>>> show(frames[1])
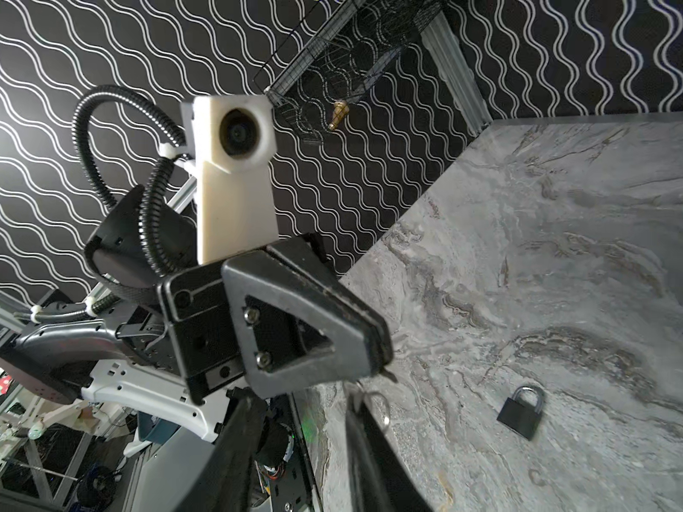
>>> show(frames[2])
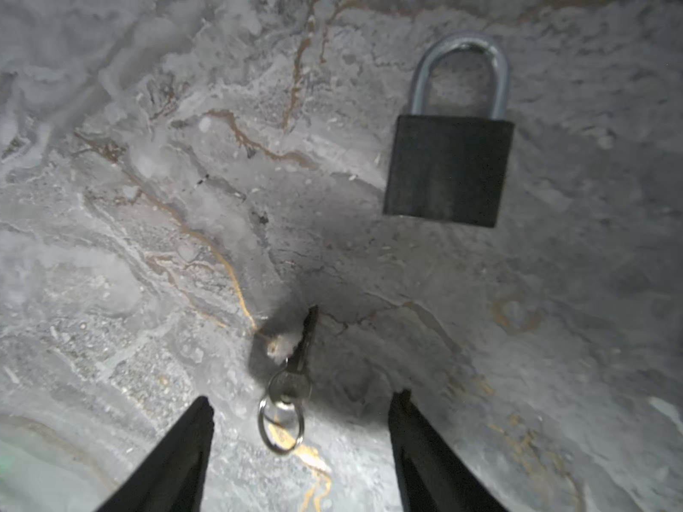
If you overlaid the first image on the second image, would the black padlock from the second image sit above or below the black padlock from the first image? above
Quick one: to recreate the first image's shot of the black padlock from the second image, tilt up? yes
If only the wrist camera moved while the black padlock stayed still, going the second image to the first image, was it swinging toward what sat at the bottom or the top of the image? the top
